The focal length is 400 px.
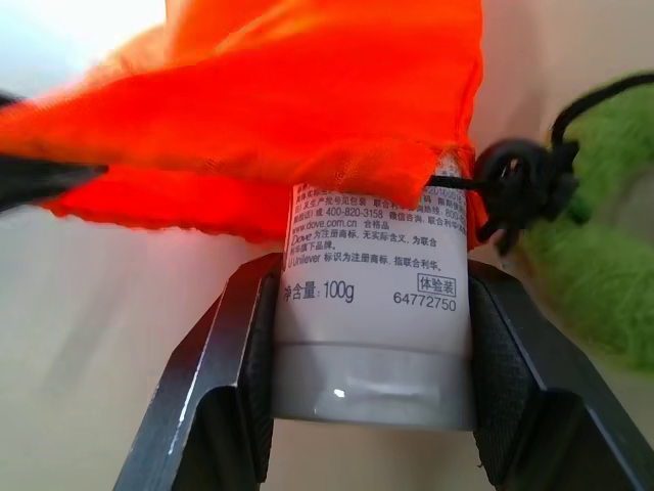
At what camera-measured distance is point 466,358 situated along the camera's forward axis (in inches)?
2.84

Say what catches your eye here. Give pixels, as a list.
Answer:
- green ring toggle [604,276]

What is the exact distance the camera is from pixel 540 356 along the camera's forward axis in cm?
6.0

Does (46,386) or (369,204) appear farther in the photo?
(46,386)

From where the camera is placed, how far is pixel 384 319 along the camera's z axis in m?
0.069

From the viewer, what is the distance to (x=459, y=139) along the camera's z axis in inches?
3.30

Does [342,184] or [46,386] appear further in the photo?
[46,386]

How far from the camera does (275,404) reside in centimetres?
7.1

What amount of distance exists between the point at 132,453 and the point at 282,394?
0.082ft

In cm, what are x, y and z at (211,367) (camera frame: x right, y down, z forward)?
(-1.7, 1.9, 6.1)

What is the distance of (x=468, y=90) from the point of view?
3.54 inches

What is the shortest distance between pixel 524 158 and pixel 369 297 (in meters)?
0.045

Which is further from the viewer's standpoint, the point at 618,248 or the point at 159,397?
the point at 618,248

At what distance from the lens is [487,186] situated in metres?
0.083

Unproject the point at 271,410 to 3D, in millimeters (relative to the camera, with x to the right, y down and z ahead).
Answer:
(-9, 30, 72)

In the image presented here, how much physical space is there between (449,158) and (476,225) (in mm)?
19

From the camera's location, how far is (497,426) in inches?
2.58
